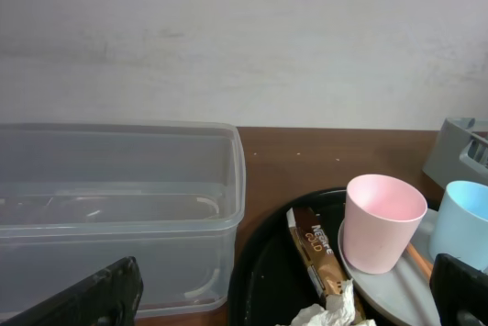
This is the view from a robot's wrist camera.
**Question:** Determine whether the small pink cup at (386,203) is narrower than 10 cm. Write 1 for yes and 0 for no.
**Answer:** 1

**Question:** length the small pink cup at (386,203) please
In centimetres, please. No need to be exact. Leave out the unit.
**Answer:** 10

**Question:** Say which is nearer to the lens: the blue cup at (484,232) or the small pink cup at (386,203).
**Answer:** blue cup

